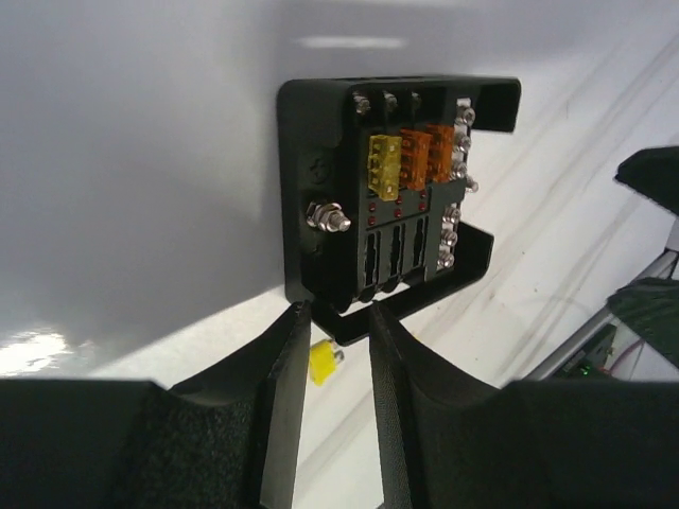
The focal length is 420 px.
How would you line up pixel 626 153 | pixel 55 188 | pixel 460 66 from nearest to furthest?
pixel 55 188
pixel 460 66
pixel 626 153

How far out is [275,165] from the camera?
0.141 meters

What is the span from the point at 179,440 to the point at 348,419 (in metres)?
0.202

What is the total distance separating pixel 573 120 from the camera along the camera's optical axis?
0.262 metres

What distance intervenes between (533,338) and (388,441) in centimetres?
31.1

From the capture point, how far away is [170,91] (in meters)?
0.112

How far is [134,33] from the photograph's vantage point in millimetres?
103

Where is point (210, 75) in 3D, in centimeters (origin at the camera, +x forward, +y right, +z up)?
(11.7, -3.7, 5.1)

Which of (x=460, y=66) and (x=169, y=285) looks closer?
(x=169, y=285)

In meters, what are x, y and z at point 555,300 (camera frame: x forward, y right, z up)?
(0.360, 0.188, -0.039)

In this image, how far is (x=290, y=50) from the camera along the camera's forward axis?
12.9cm

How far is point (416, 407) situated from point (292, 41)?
0.114 meters

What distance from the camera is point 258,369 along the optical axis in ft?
0.281

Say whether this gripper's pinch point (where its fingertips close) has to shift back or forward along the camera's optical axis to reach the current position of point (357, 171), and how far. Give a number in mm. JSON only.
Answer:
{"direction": "back", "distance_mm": 20}

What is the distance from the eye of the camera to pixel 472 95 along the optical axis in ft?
0.496

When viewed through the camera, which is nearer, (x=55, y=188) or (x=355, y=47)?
(x=55, y=188)

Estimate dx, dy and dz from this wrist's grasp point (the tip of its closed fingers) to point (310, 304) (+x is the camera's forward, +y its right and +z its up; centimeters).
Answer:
(0.6, -0.5, 0.0)

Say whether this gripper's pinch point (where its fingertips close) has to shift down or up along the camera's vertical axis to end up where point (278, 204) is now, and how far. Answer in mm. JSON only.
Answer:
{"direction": "up", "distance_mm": 36}

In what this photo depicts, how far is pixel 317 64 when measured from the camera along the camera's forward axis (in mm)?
137

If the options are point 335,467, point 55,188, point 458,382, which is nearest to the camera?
point 458,382

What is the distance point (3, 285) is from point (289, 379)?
0.258 ft

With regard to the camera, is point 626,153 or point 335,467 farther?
point 626,153

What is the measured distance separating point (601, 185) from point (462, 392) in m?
0.331

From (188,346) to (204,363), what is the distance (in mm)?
11

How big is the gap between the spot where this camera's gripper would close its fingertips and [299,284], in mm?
12

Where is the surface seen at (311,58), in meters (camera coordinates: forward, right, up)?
(0.135, -0.009, 0.064)

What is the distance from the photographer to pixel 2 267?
10.3cm
